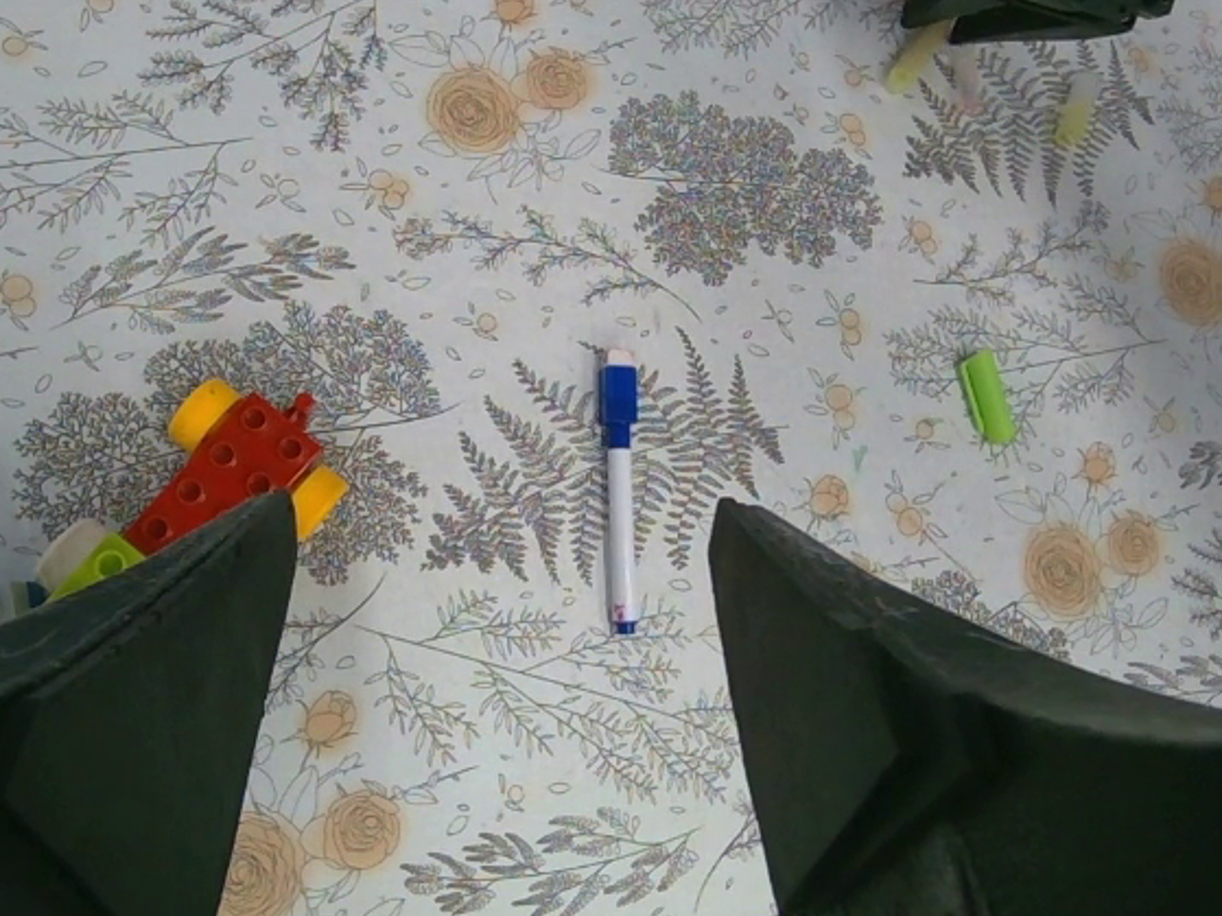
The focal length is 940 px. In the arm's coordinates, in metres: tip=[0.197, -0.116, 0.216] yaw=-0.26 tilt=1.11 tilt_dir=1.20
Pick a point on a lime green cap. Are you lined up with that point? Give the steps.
Lime green cap: pixel (984, 398)
Going straight down, the gripper lands at: (381, 582)
Gap right in the image ≈ 0.261 m
Gap up in the image ≈ 0.082 m
Image right, in the arm's axes = (cos(yaw), sin(yaw)) = (cos(-0.26), sin(-0.26)) = (0.966, -0.257)
Image up, in the arm's axes = (-sin(yaw), cos(yaw)) = (0.257, 0.966)
Move = gap right * image right + gap up * image up = 0.261 * (0.966, -0.257) + 0.082 * (0.257, 0.966) = (0.273, 0.012) m
Target = tip + move = (0.197, -0.116) + (0.273, 0.012) = (0.470, -0.104) m
Distance to move = sqrt(0.273^2 + 0.012^2) = 0.273 m
Lined up (within 0.02 m)? 0.273 >= 0.02, so no
